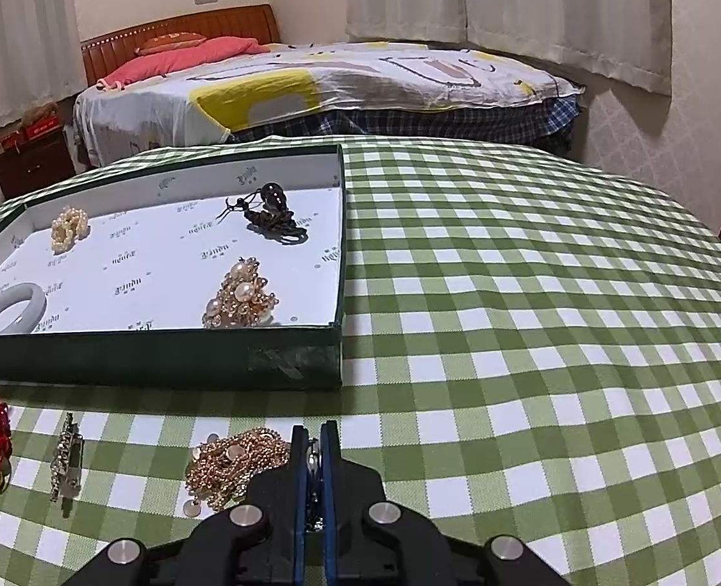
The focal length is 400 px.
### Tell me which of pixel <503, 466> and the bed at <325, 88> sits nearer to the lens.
pixel <503, 466>

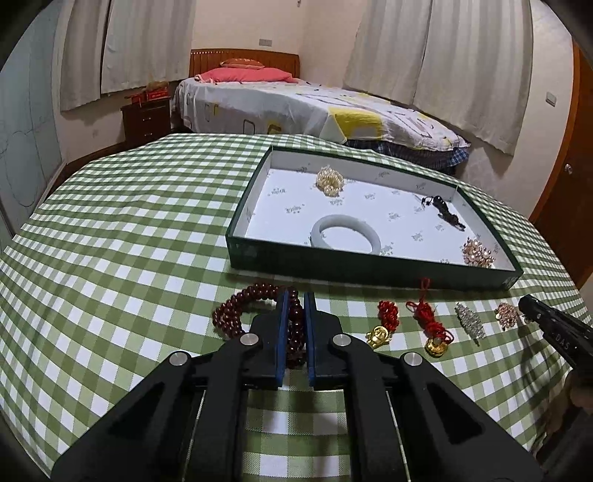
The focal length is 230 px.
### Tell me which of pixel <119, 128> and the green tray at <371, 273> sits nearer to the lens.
green tray at <371, 273>

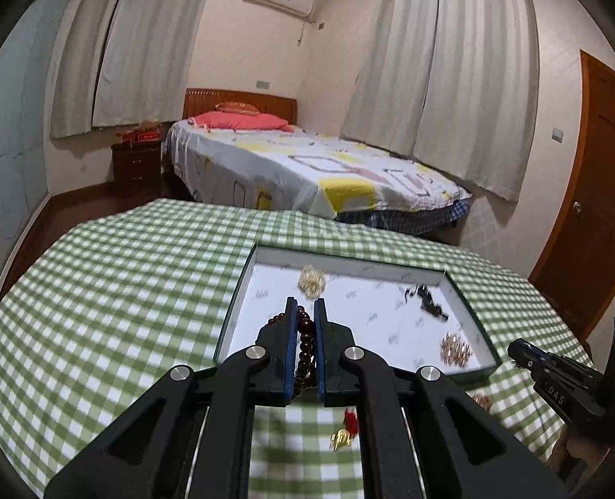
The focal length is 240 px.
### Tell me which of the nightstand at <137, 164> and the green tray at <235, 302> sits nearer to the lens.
green tray

